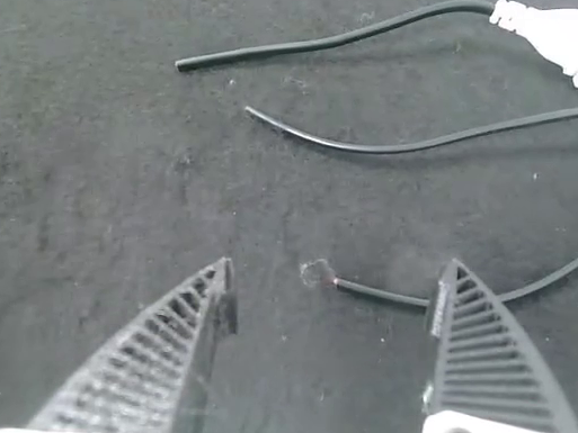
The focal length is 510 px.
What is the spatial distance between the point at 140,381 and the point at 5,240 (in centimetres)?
13.2

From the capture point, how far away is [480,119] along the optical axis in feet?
0.655

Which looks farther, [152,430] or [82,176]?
[82,176]

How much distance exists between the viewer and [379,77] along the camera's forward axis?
20.8 cm

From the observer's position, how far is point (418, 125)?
20.0cm

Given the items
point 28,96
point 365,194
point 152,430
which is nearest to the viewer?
point 152,430

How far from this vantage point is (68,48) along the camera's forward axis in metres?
0.221

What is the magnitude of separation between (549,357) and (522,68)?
11.2 cm

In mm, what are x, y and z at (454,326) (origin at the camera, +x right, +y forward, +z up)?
(34, 105, -23)

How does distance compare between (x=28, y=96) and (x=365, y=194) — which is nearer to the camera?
(x=365, y=194)

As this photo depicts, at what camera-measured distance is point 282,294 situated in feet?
0.590

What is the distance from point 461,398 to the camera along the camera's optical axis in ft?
0.291

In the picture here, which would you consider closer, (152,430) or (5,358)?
(152,430)

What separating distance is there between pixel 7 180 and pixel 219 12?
11.2 cm

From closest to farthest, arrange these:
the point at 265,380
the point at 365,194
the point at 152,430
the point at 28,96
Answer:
the point at 152,430, the point at 265,380, the point at 365,194, the point at 28,96

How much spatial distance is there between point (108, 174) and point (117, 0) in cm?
8.6

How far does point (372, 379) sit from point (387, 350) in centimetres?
1.1

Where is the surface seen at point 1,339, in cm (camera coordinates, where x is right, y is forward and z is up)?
(-10.1, 17.9, -4.3)

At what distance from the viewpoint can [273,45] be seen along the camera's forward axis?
21.5 cm

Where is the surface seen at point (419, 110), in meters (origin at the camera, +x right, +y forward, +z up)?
(0.052, 0.202, 0.042)

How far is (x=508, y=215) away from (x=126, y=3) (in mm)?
184

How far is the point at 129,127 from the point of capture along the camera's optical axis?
0.206 metres

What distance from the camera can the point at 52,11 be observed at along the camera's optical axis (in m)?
0.228
